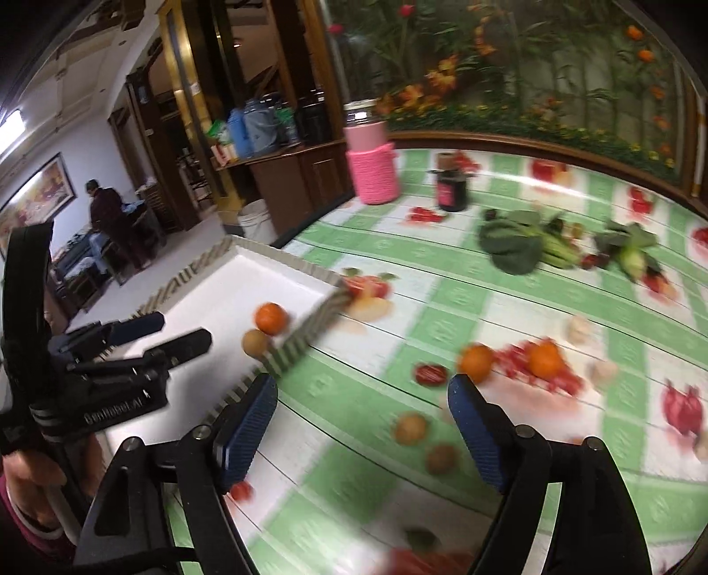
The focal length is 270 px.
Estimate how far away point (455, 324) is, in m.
0.244
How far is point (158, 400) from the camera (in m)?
0.098
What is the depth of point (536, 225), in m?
0.288
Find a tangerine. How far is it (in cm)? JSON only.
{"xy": [475, 362], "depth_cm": 18.1}
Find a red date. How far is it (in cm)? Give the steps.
Position in the image: (429, 374)
Edges: (413, 375), (448, 375)
Apparent span = 448 − 413 = 35 px
Physical span ≈ 2.6 cm
Depth = focal length × physical span ÷ apparent span = 270 × 2.6 ÷ 35 = 20.1 cm
